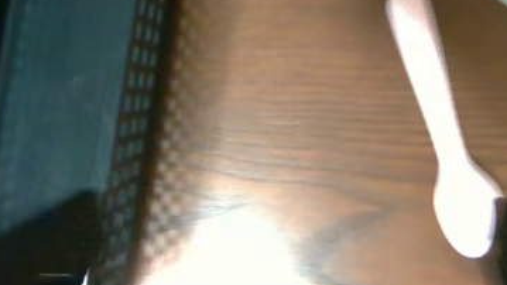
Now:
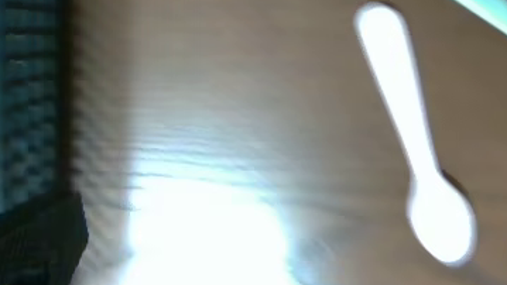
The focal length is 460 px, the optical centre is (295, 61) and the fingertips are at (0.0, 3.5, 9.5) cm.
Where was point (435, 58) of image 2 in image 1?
[462, 41]
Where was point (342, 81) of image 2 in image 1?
[370, 61]
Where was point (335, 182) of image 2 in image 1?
[359, 165]
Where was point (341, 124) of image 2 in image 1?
[367, 106]
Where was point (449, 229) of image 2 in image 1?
[475, 220]
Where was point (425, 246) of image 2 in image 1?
[448, 238]
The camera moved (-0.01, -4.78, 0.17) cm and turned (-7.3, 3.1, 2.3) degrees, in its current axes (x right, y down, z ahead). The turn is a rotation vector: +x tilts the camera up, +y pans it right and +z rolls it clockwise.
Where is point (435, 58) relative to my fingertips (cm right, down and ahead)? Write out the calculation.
Same point in image 1: (462, 41)
Lens distortion: small
Without the rotation = (462, 41) rotated by (7.3, -3.1, -2.3) degrees = (434, -24)
Shift in y = -24 - 58 = -82 px
Pixels from centre = -24 - 61 = -85 px
Depth = (focal length × move down - pixels from centre × move ahead) / shift = (460 × (-4.78) - (-85) × 0.17) / (-82) = (-2198.8 - (-14.45)) / (-82) = -2184.35 / (-82) = 26.6 cm
Right of the camera = (x - centre x) × depth / focal length = (435 - 295) × 26.6 / 460 = 8.1 cm
Down from the camera = (y - centre y) × depth / focal length = (58 - 61) × 26.6 / 460 = -0.2 cm
From the fingertips = (right, down, depth) - fingertips = (8.1, -0.2, 26.6) - (0.0, 3.5, 9.5) = (8.1, -3.7, 17.1) cm
Between the fingers? no
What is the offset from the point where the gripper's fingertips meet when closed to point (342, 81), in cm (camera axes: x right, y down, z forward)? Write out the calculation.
Same point in image 1: (370, 61)
Lens distortion: small
Without the rotation = (370, 61) rotated by (7.3, -3.1, -2.3) degrees = (344, 0)
Shift in y = 0 - 81 = -81 px
Pixels from centre = 0 - 61 = -61 px
Depth = (focal length × move down - pixels from centre × move ahead) / shift = (460 × (-4.78) - (-61) × 0.17) / (-81) = (-2198.8 - (-10.37)) / (-81) = -2188.43 / (-81) = 27.0 cm
Right of the camera = (x - centre x) × depth / focal length = (342 - 295) × 27.0 / 460 = 2.8 cm
Down from the camera = (y - centre y) × depth / focal length = (81 - 61) × 27.0 / 460 = 1.2 cm
From the fingertips = (right, down, depth) - fingertips = (2.8, 1.2, 27.0) - (0.0, 3.5, 9.5) = (2.8, -2.3, 17.5) cm
Between the fingers? no
